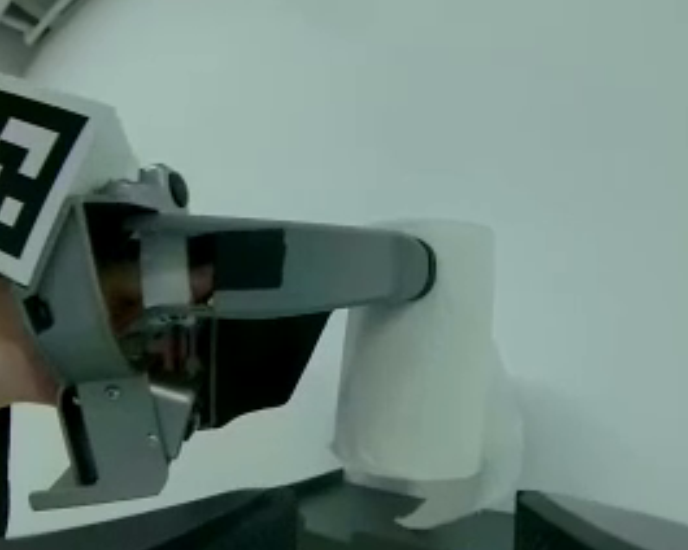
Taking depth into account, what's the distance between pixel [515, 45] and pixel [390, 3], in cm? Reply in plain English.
About 15.4 centimetres.
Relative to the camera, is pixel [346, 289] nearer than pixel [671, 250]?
yep
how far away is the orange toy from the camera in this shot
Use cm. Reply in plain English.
The camera can't see the orange toy from here.
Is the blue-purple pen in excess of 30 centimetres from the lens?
I can't find the blue-purple pen in this picture.
